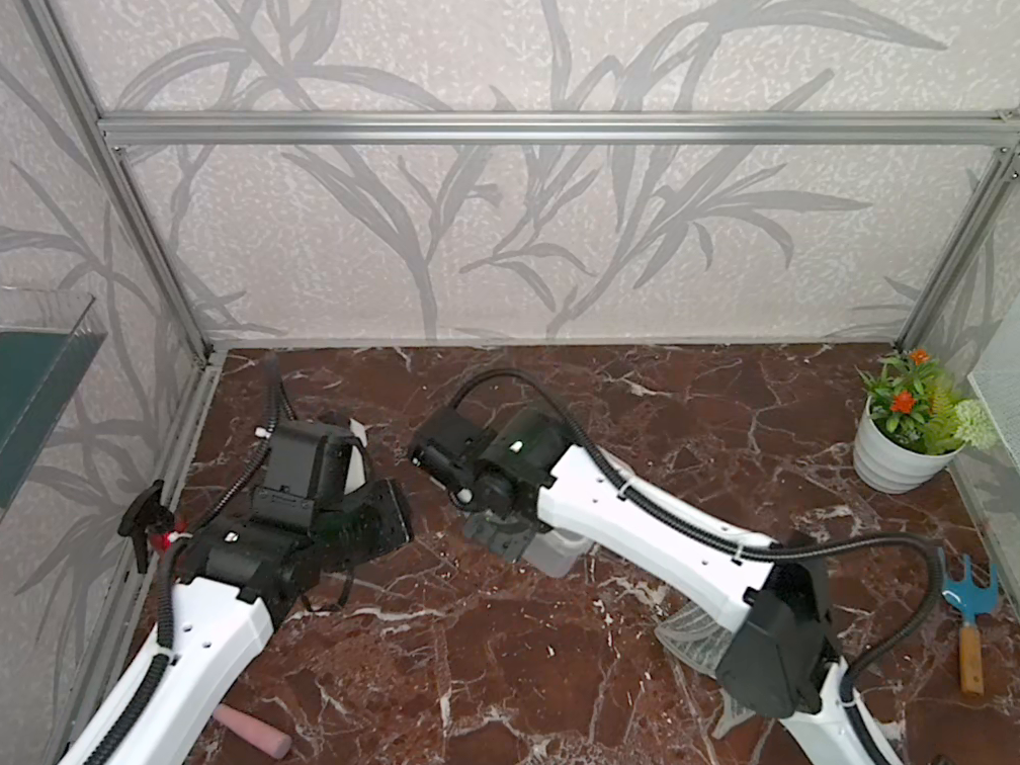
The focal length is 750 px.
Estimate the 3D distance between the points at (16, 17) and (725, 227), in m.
0.922
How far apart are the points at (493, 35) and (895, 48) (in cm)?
49.1
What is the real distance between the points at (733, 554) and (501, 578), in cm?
47.3
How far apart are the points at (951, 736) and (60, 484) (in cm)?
110.1
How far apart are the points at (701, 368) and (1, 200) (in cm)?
95.9
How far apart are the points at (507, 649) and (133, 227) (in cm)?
77.4
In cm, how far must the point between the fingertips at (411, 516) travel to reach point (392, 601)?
20.7
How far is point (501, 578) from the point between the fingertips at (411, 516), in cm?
22.2
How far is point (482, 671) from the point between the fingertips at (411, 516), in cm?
23.1
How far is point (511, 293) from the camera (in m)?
1.193
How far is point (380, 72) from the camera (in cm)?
92.2
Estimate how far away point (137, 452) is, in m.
1.088
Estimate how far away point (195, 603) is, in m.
0.502
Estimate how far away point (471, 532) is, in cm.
76.4
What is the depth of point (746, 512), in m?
1.030
